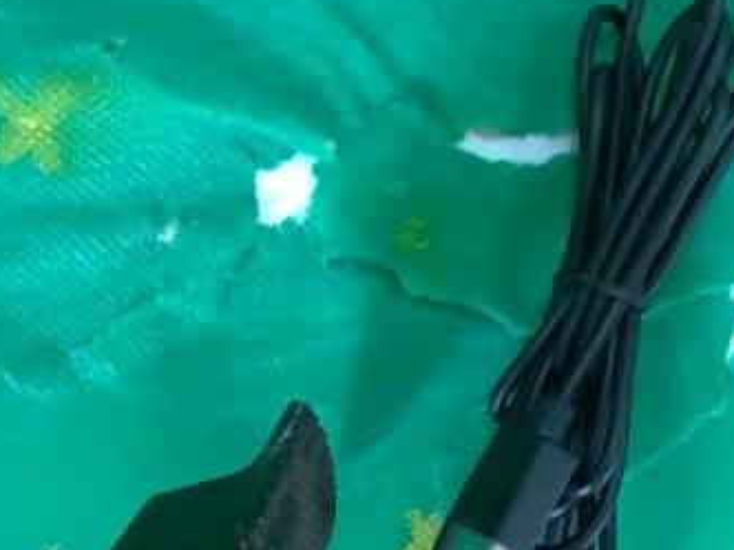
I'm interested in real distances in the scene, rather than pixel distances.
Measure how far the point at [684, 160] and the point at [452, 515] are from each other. 7.2 cm
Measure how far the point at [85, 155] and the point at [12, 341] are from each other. 3.1 cm
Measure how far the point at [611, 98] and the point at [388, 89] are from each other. 3.8 cm
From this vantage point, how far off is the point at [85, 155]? 16.5 cm
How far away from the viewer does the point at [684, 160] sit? 16.2 cm
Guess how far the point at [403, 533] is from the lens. 16.4 cm
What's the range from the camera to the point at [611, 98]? 16.7 cm
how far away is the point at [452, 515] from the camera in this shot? 15.3 cm
